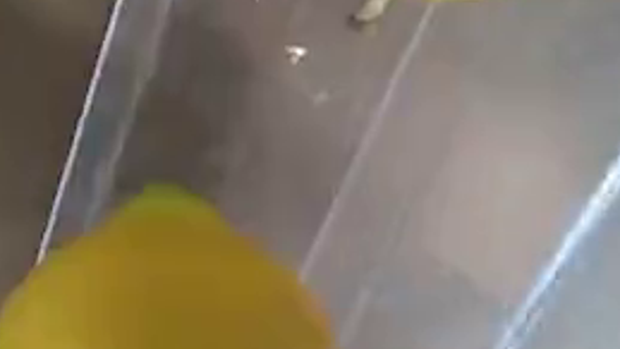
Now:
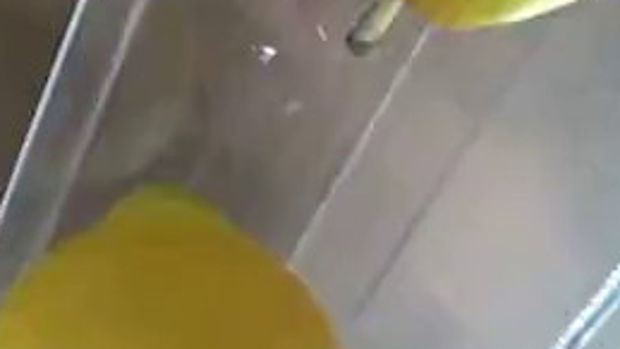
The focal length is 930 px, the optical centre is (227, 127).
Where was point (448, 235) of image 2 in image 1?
[463, 199]
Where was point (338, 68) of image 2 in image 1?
[347, 48]
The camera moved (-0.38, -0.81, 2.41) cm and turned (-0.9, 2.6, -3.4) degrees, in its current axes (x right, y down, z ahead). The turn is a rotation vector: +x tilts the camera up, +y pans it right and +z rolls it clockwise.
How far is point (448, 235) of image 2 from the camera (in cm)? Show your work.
Same point in image 1: (463, 199)
Lens distortion: small
With the camera's turn undone = (463, 199) rotated by (0.9, -2.6, 3.4) degrees = (414, 196)
Parallax in y = 196 - 235 = -39 px
Pixels from centre = 196 - 127 = 69 px
Depth = (focal length * move down - pixels from centre * move ahead) / parallax = (930 * (-0.81) - 69 * 2.41) / (-39) = (-753.3 - 166.29) / (-39) = -919.59 / (-39) = 23.6 cm
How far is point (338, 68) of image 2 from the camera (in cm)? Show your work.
Same point in image 1: (347, 48)
Lens distortion: small
With the camera's turn undone = (347, 48) rotated by (0.9, -2.6, 3.4) degrees = (309, 40)
Parallax in x = 309 - 338 = -29 px
Pixels from centre = 309 - 227 = 82 px
Depth = (focal length * move right - pixels from centre * move ahead) / parallax = (930 * (-0.38) - 82 * 2.41) / (-29) = (-353.4 - 197.62) / (-29) = -551.02 / (-29) = 19.0 cm
